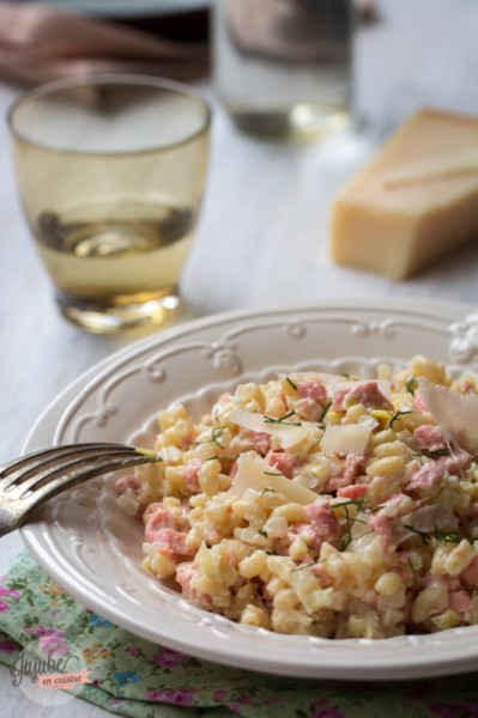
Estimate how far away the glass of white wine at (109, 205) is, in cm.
82.2
